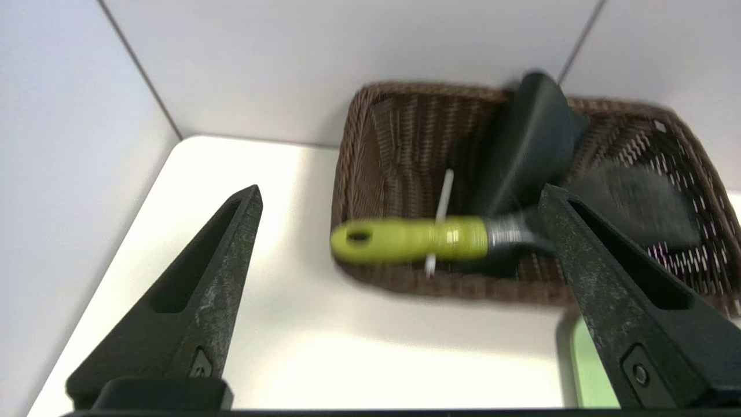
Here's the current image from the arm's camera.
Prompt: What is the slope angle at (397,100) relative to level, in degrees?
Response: 82 degrees

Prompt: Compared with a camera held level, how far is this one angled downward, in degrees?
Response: 57 degrees

